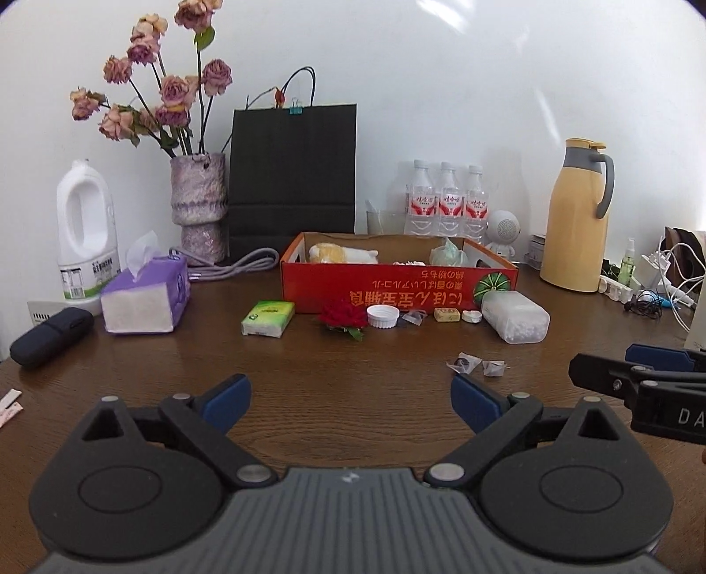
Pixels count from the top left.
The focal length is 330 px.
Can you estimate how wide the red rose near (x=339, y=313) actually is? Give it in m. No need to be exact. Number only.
0.03
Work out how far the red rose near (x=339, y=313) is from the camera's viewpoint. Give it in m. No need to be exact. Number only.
0.37
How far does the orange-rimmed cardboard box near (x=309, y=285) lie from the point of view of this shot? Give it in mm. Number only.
417
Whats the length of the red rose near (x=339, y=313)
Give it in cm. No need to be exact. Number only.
5
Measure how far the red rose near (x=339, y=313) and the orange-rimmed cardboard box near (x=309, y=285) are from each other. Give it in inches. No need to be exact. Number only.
3
